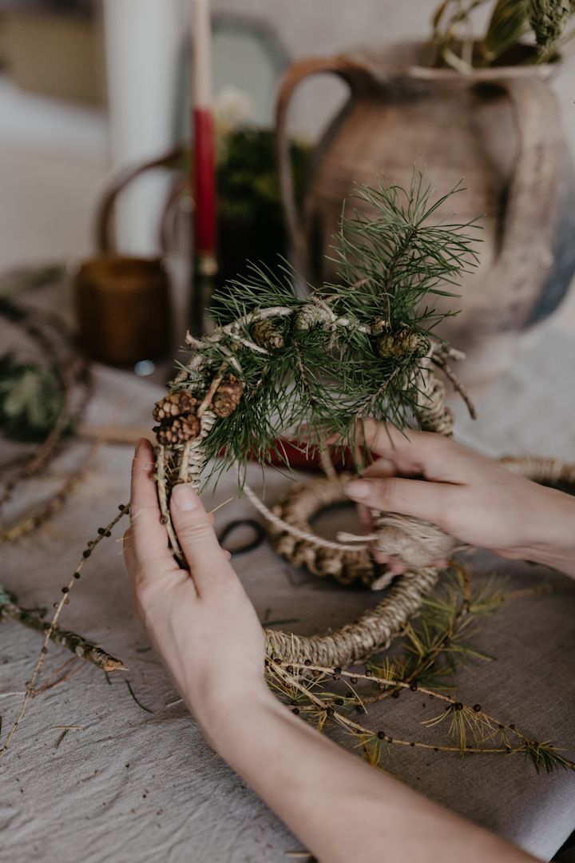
Prompt: Depth estimate for the rope wreath at <294, 531>, please. I need it in inches. No need to be exact.
Response: 26

Prompt: Say whether the green foliage sprig at <335, 328> sits closer to the lens than the point at <101, 466> does.
Response: yes

Prompt: Range to the point at <53, 574>, in inches? No need to be exact.
Response: 30

Prompt: Compute the depth of the point at <107, 729> in camera coordinates. I need it in inches. No need to be exact.
Response: 25

Prompt: Straight-line distance, the point at <509, 642> to the green foliage sprig at <335, 328>, in inches? No need to be exact.
Response: 10

Prompt: At what distance from the camera does the point at <509, 642> appear, in inches? No need to be exact.
Response: 28

Prompt: So how far is the point at <53, 574> from the rope wreath at <294, 531>, in inches? No need to be exact.
Response: 8

